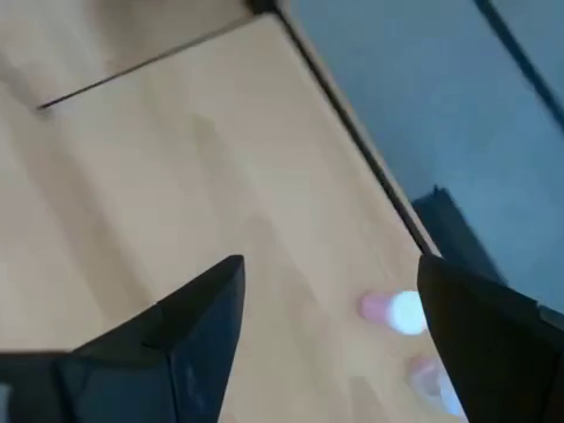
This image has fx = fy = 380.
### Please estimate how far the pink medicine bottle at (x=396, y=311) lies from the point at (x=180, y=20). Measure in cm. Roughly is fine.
31 centimeters.

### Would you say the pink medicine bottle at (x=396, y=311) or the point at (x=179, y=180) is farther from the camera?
The point at (x=179, y=180).

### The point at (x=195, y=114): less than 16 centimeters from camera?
No.

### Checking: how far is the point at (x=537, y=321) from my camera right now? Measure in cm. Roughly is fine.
7 centimeters.

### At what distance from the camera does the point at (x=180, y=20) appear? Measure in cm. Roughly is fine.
35 centimeters.

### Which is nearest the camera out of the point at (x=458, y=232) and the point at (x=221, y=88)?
The point at (x=221, y=88).

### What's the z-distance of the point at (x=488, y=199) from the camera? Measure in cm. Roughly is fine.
134 centimeters.

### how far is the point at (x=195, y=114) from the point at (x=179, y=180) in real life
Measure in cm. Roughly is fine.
5 centimeters.

